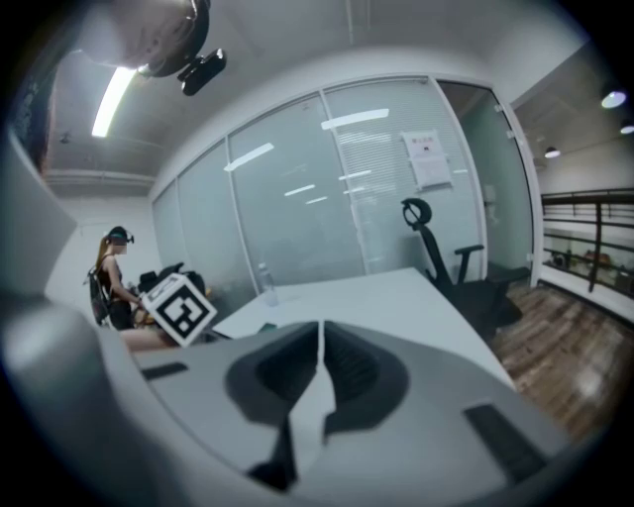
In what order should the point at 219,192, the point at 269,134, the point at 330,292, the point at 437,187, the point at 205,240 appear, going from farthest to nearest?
the point at 205,240
the point at 219,192
the point at 269,134
the point at 437,187
the point at 330,292

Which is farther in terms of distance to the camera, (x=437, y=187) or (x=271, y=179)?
(x=271, y=179)

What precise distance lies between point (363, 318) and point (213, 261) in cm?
178.9

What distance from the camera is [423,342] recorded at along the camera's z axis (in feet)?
0.992

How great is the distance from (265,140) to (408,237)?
1.532 m

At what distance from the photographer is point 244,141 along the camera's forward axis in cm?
122.2

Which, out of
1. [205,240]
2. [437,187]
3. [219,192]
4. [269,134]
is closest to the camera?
[437,187]

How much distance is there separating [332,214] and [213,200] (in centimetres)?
135.3

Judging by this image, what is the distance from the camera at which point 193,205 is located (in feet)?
4.954

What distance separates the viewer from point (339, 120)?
1004 millimetres

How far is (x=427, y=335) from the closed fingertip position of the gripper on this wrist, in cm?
40.2

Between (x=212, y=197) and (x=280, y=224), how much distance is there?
96.0 cm

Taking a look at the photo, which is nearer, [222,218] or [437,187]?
[437,187]

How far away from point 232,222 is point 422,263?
1810 millimetres

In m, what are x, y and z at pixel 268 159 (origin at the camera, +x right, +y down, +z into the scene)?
(-0.473, -0.838, 1.198)

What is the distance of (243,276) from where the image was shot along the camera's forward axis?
4.828 feet

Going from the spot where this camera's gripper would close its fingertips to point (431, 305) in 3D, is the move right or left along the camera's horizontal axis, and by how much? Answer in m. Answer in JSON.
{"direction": "right", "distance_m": 0.389}

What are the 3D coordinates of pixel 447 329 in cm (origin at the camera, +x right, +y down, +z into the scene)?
(34.5, 21.3, 30.4)

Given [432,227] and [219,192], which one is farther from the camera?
[219,192]

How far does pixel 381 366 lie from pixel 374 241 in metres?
1.141

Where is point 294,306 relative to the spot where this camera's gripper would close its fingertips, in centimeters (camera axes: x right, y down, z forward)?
(-12.2, 22.2, 60.2)

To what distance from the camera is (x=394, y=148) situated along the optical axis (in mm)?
957

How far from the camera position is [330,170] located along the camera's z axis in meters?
1.100

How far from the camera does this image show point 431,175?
0.925 m

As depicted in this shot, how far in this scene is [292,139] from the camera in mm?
1118

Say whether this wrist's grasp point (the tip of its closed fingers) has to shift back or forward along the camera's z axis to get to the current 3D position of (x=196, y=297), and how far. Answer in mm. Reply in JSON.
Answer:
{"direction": "forward", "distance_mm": 43}

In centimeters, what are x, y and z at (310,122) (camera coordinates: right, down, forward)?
(-8.8, -112.7, 105.7)
